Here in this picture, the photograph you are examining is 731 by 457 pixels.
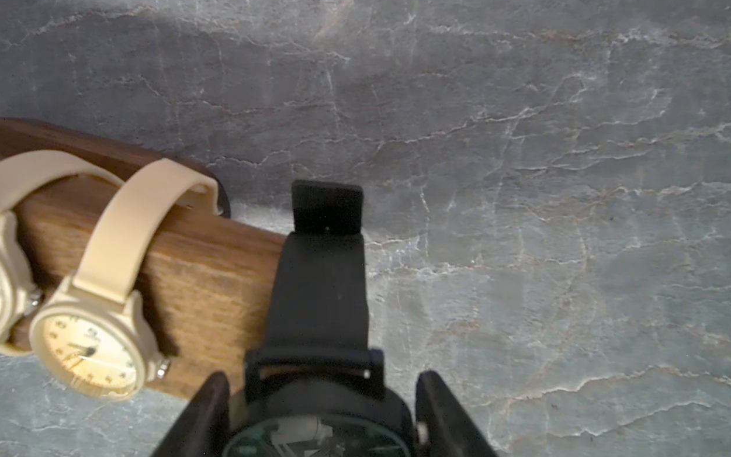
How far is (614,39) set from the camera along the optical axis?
0.170 meters

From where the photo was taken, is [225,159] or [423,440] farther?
[225,159]

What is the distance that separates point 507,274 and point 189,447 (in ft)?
0.497

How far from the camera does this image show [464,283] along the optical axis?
0.623 feet

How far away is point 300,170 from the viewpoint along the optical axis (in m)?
0.177

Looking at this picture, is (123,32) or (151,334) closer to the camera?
(151,334)

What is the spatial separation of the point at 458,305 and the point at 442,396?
0.345 feet

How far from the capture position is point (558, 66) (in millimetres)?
172

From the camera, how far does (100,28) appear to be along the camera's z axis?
6.35 inches

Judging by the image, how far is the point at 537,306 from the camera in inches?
7.59

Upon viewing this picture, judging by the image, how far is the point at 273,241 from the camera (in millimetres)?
109

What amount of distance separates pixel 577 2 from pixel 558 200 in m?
0.079

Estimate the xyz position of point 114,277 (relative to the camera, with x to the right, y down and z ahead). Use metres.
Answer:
(-0.062, 0.011, 0.092)

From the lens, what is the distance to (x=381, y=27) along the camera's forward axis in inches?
6.53

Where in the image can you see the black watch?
(318, 445)

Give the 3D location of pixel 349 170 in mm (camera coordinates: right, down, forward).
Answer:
(-8, -25, 178)

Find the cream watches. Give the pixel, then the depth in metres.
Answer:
(23,295), 0.092 metres

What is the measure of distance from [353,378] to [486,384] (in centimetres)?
13.4

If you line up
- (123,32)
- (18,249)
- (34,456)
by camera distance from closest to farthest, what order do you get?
1. (18,249)
2. (123,32)
3. (34,456)
